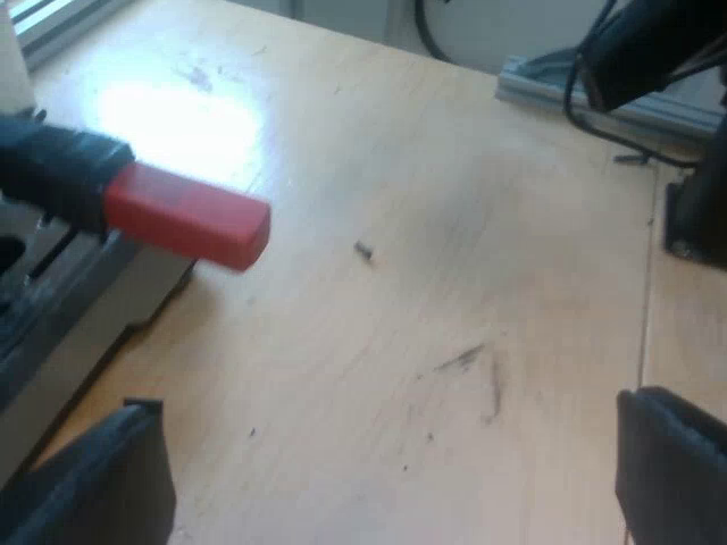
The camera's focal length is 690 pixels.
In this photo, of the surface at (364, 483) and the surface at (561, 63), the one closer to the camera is the surface at (364, 483).
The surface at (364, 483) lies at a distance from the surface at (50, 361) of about 14.4 centimeters.
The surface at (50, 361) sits 28.6 centimeters from the camera.
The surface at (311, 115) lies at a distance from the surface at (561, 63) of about 20.6 centimeters.
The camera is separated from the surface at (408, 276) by 40.9 centimeters.
